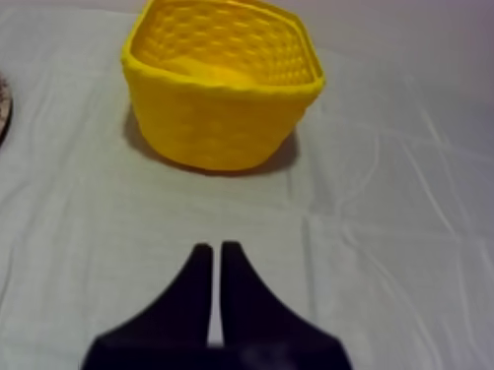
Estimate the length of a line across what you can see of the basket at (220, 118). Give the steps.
Physical span ~ 16.3 cm
Opposite edges: (128, 86), (322, 86)
Span in the image = 322 - 128 = 194 px
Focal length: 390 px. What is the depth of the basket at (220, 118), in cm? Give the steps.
Distance from the camera = focal length * physical span / span in the image = 390 * 16.3 / 194 = 32.8 cm
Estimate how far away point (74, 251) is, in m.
0.280
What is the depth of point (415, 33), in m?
0.587
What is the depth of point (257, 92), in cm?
28.5
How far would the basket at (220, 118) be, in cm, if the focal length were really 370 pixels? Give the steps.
Distance from the camera = focal length * physical span / span in the image = 370 * 16.3 / 194 = 31.1 cm
